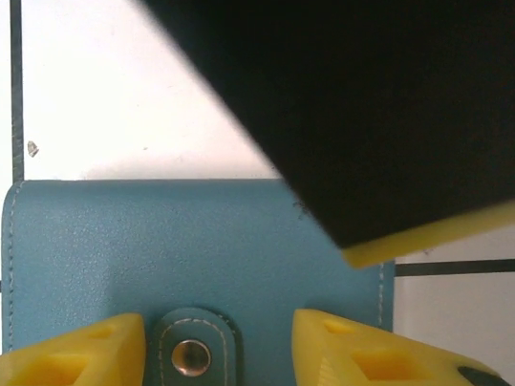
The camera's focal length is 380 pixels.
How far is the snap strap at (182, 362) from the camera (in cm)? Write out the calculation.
Physical size ≈ 2.2 cm
Opposite edges: (152, 362), (235, 362)
Size in pixels = 235 - 152 = 83 px
Depth = focal length × physical size / size in pixels = 380 × 2.2 / 83 = 10.1 cm
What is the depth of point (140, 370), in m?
0.090
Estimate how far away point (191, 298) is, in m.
0.101
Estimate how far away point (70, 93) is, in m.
0.126
